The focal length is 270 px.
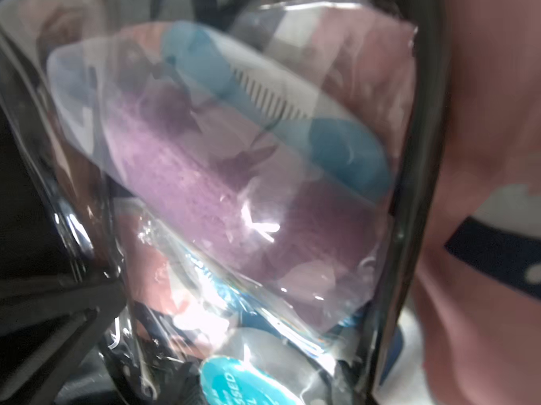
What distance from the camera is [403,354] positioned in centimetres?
10.2

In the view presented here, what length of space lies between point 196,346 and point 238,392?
0.048 m

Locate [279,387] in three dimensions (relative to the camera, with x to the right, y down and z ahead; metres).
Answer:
(0.003, 0.064, 0.094)

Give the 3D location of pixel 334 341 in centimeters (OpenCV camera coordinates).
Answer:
(2.3, 4.7, 9.5)

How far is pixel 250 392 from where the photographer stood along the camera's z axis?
0.099 meters

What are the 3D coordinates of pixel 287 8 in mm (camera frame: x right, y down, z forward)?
(4, -48, 76)

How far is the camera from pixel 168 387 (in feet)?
0.235

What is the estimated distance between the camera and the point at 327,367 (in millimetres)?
99

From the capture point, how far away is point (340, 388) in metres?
0.077

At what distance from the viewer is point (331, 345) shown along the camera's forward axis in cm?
9.5

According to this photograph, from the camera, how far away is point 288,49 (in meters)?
0.079

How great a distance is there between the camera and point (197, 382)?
82 millimetres

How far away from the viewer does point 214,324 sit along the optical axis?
0.431 feet
